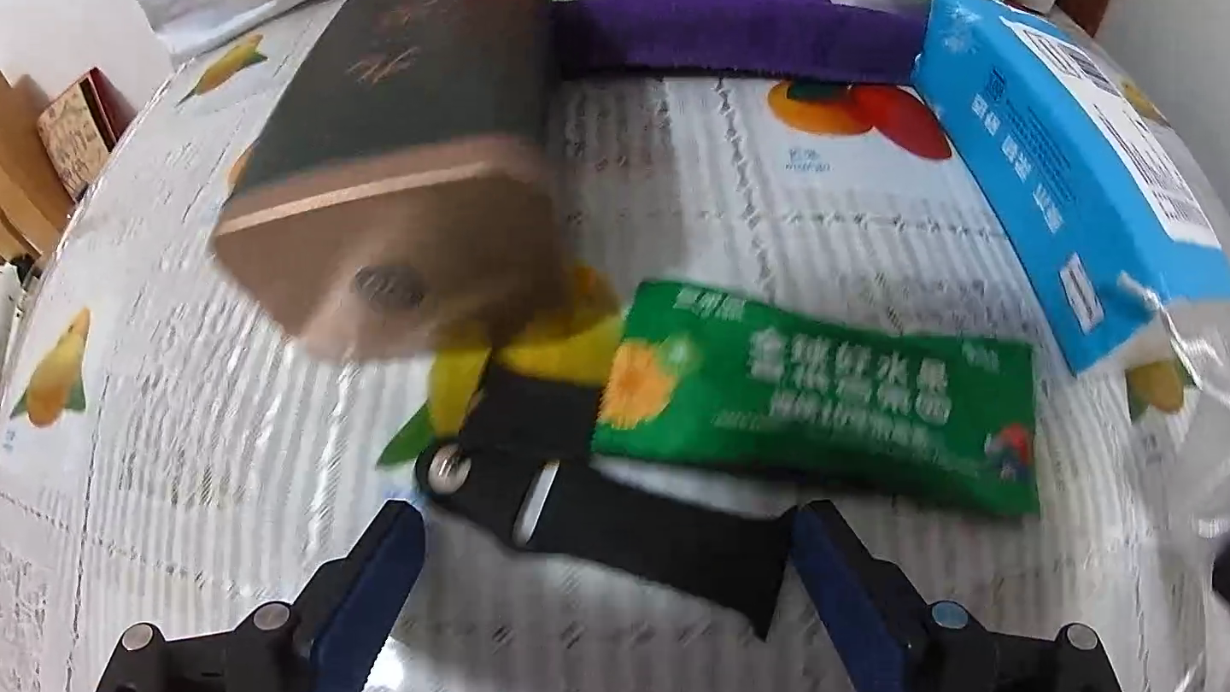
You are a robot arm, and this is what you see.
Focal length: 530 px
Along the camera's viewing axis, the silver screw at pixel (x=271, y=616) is seven centimetres out.
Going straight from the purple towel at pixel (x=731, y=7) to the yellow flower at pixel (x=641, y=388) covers fifteen centimetres.
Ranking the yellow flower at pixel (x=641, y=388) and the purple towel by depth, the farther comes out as the purple towel.
